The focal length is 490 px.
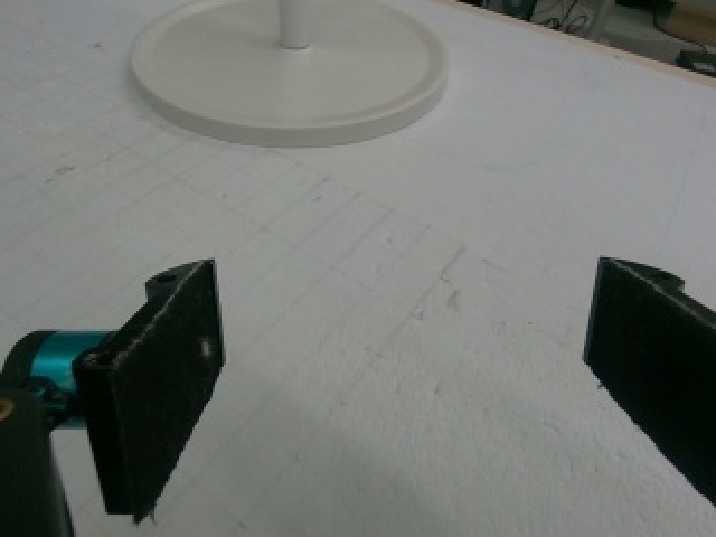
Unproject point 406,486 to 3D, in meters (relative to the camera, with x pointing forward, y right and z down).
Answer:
(0.145, 0.014, 0.065)

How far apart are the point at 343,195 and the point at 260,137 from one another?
0.06 meters

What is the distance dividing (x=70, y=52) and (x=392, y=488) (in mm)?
344

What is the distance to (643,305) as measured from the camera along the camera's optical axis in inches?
3.40

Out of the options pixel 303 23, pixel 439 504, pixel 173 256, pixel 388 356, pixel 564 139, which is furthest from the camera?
pixel 303 23

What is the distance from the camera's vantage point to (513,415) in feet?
0.54

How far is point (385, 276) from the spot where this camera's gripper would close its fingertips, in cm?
9.0

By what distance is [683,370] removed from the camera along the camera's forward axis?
0.252ft

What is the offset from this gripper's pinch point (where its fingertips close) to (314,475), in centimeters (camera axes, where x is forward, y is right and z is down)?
(3.3, -2.1, 5.6)

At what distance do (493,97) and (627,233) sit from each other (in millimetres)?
131

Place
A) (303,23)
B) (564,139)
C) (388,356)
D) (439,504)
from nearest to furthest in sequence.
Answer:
(439,504)
(388,356)
(564,139)
(303,23)

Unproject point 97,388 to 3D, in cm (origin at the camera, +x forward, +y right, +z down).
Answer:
(6.4, -3.4, 1.6)

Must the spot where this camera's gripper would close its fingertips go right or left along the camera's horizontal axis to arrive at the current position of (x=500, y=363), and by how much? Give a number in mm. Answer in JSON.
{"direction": "right", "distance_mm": 44}

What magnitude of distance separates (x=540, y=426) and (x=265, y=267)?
0.391ft

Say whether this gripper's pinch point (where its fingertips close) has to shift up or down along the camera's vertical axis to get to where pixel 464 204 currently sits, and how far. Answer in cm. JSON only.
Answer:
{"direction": "up", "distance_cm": 3.7}

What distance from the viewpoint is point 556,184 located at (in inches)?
9.97

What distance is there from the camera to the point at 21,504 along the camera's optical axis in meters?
0.04

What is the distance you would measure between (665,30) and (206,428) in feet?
8.53

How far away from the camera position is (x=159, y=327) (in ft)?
0.25

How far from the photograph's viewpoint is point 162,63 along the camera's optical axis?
0.30m

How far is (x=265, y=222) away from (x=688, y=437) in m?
0.18

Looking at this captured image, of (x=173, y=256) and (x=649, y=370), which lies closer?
(x=649, y=370)

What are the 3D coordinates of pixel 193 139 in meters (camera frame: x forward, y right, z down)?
(0.262, -0.089, -0.070)

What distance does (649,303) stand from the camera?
3.33 inches

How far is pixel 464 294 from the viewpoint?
0.650 ft

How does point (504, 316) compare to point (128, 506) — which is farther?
point (504, 316)

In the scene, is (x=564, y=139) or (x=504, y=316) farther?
(x=564, y=139)
